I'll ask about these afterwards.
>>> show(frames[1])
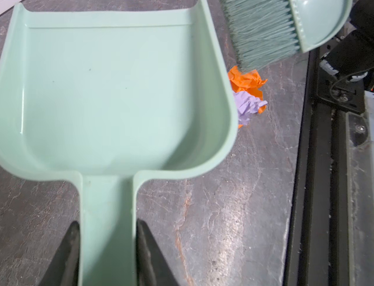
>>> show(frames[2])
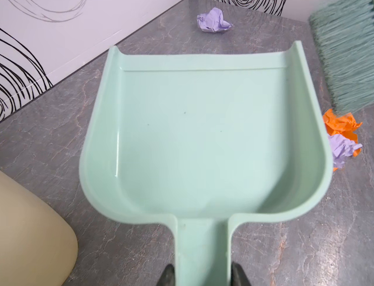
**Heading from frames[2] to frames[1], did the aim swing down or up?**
Down.

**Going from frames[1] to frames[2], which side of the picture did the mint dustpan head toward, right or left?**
Right.

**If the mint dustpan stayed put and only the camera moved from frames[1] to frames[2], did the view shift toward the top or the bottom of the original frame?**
The top.

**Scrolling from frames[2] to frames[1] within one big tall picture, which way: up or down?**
Down.

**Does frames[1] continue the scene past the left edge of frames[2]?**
No.

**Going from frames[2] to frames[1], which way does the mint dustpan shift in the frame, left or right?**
Left.

